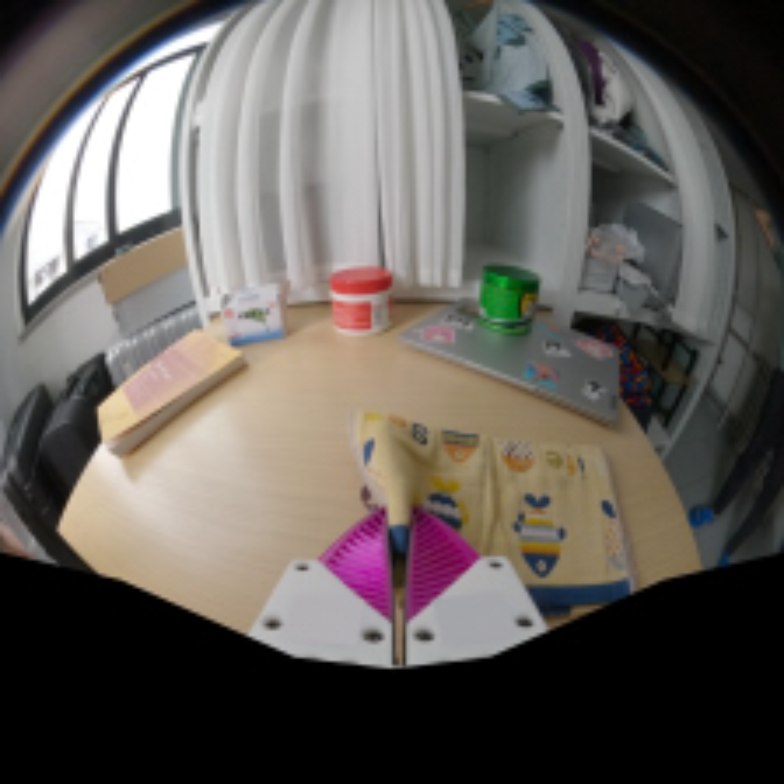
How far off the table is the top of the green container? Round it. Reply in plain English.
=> It reaches 10 cm.
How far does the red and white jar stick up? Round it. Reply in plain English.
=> Its top is 9 cm up.
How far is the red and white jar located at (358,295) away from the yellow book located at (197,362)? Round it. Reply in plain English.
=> Around 26 cm.
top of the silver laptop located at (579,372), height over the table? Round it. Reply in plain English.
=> It reaches 2 cm.
